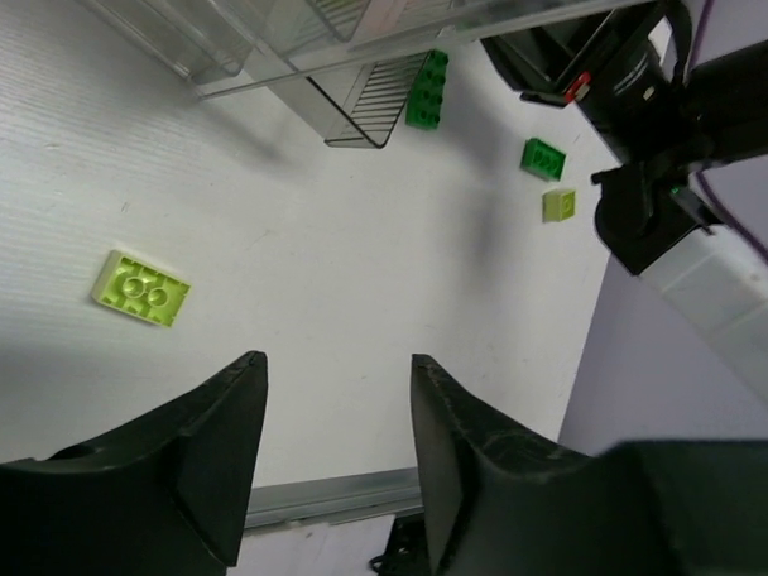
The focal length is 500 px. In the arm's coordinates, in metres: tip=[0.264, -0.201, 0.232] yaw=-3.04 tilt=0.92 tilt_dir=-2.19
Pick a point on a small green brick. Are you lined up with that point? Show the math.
Small green brick: at (129, 287)
Going straight down, the gripper lands at: (130, 276)
Gap right in the picture ≈ 0.000 m
Gap up in the picture ≈ -0.008 m
Picture right, in the arm's axes = (cos(yaw), sin(yaw)) = (cos(-3.04), sin(-3.04)) = (-0.995, -0.101)
Picture up, in the arm's axes = (-sin(yaw), cos(yaw)) = (0.101, -0.995)
Move = gap right × picture right + gap up × picture up = 0.000 × (-0.995, -0.101) + (-0.008) × (0.101, -0.995) = (-0.001, 0.008) m
New position = tip + move = (0.264, -0.201) + (-0.001, 0.008) = (0.263, -0.193) m
Distance to move = √((-0.001)² + 0.008²) = 0.008 m
Lined up (within 0.02 m)? 0.008 < 0.02, so yes
